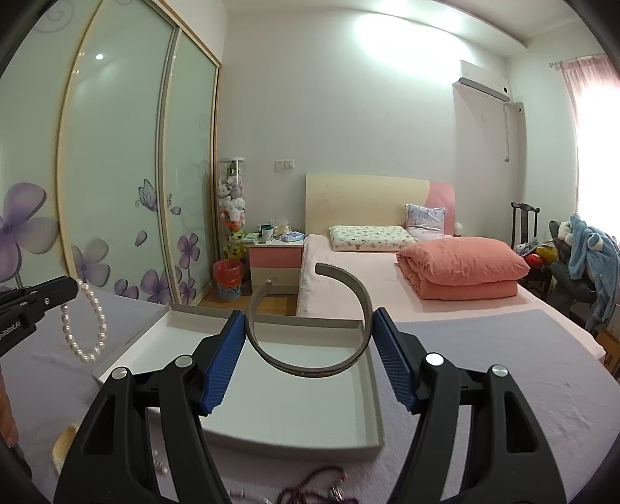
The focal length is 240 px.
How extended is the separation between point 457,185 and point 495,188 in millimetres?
555

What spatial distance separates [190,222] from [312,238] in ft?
3.348

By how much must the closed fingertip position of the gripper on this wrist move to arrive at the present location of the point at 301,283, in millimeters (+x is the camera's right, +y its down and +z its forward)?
(-51, 142, 1208)

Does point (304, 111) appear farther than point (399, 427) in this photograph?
Yes

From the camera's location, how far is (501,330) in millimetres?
314

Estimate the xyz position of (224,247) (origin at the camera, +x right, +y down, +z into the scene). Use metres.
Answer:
(-0.810, -0.039, 2.157)

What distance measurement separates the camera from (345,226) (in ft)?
6.747

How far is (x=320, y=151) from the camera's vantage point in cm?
202.8

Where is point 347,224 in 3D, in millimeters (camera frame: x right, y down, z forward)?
(329, -242, 2124)

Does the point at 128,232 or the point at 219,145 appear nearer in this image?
the point at 128,232

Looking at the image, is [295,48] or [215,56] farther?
[295,48]

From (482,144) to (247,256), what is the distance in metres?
2.688

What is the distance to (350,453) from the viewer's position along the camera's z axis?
0.471 feet

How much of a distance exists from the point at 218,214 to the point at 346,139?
1.375 metres

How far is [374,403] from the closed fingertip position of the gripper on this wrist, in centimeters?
14.4

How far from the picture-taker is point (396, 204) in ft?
6.749

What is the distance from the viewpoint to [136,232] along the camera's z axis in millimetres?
1102

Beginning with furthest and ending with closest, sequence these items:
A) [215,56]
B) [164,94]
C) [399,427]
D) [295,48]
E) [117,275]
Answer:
[295,48]
[215,56]
[164,94]
[117,275]
[399,427]

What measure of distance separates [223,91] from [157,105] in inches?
40.17

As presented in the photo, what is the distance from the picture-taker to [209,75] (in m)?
1.631

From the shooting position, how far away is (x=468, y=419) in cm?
16.9

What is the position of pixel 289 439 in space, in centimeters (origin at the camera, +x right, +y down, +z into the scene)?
(-1.9, 17.7, 17.5)

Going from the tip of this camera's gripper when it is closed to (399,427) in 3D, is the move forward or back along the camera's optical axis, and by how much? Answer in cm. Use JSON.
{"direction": "forward", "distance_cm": 5.3}

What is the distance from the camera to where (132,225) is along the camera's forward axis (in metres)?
1.068

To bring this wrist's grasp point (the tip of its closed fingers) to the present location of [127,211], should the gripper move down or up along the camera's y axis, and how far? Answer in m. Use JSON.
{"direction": "up", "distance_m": 0.257}

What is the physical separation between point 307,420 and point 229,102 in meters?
2.483

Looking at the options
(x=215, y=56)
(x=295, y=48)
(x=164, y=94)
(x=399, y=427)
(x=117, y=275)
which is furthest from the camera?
(x=295, y=48)
